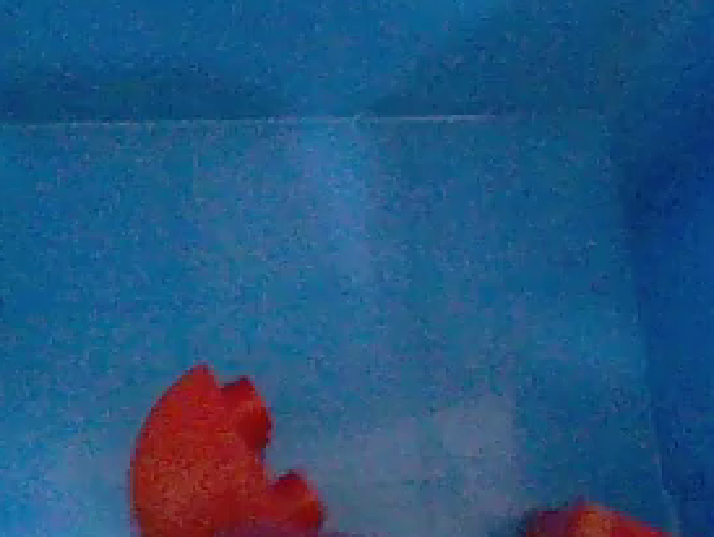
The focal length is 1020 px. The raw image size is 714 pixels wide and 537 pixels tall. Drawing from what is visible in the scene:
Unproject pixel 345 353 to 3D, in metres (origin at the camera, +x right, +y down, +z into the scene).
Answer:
(-0.002, 0.015, 0.180)

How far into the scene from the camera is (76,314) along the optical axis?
177 millimetres

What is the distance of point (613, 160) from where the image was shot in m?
0.19

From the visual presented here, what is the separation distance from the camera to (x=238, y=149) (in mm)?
187

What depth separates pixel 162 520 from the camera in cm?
14.9

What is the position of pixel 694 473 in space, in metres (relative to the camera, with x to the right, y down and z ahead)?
(0.057, 0.035, 0.168)

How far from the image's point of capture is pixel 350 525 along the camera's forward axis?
0.561ft

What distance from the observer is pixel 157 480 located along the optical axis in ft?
0.49

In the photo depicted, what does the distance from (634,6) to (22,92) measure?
10.1cm

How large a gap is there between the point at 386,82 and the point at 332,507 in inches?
2.88

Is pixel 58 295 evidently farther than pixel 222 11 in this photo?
Yes

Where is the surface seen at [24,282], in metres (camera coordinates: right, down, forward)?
(-0.056, 0.002, 0.177)

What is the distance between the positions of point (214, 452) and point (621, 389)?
76mm

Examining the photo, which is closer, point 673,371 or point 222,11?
point 222,11

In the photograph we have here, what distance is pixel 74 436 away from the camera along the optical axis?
0.563ft

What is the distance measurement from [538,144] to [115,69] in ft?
0.26

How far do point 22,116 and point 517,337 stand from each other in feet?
0.31

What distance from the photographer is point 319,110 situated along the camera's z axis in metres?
0.19

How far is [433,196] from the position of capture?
18.8cm

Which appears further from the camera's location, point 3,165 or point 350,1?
point 3,165

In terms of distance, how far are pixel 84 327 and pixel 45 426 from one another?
17mm
